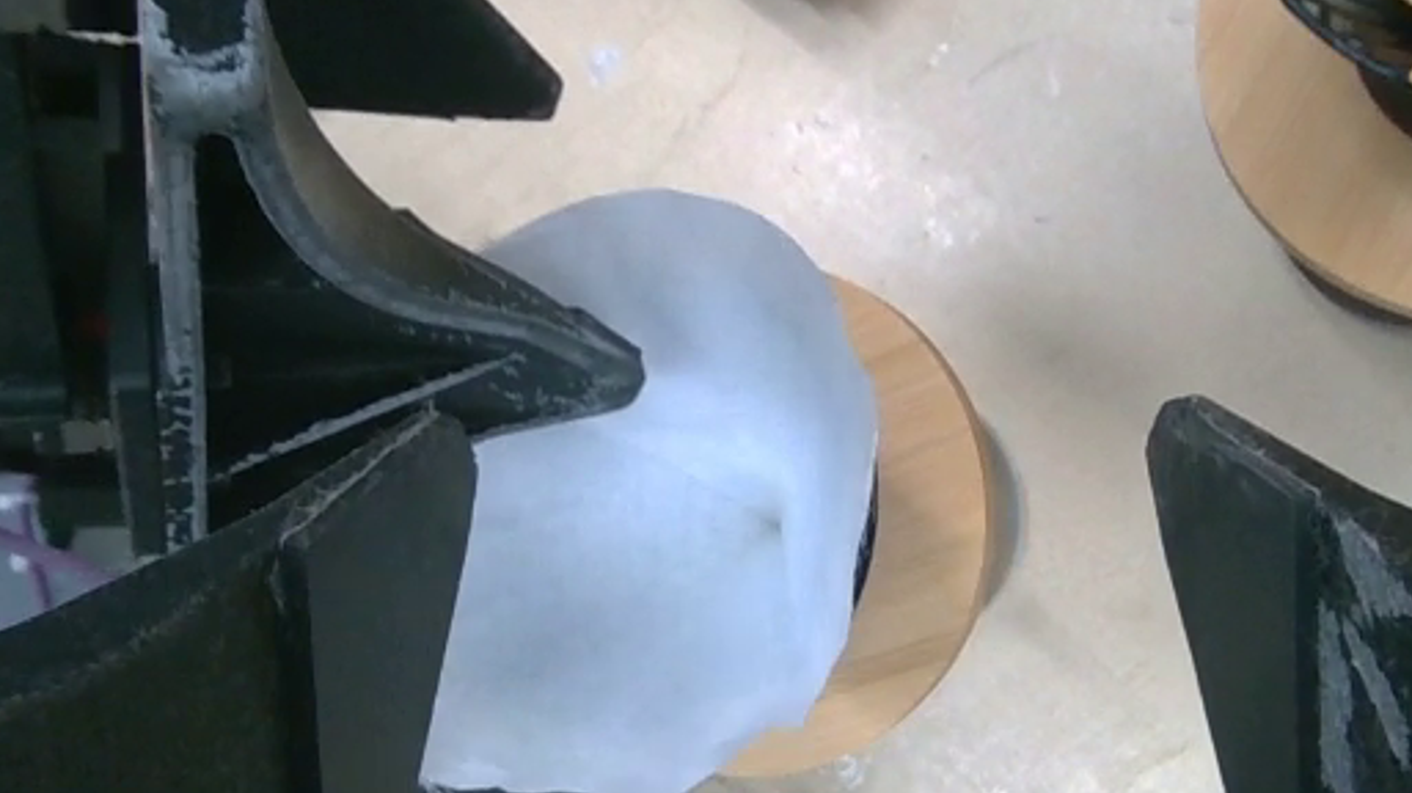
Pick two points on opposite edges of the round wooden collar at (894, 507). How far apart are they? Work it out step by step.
Real size ≈ 9.2 cm
Opposite edges: (838, 757), (931, 346)
Apparent size = √((931 - 838)² + (757 - 346)²) = 421 px
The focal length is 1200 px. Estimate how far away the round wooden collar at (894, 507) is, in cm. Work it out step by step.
Depth = focal length × real size / apparent size = 1200 × 9.2 / 421 = 26.2 cm
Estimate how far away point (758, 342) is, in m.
0.205
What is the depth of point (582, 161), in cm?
46.9
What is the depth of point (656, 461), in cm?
21.2
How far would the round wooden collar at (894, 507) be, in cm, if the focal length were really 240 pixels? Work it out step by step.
Depth = focal length × real size / apparent size = 240 × 9.2 / 421 = 5.2 cm
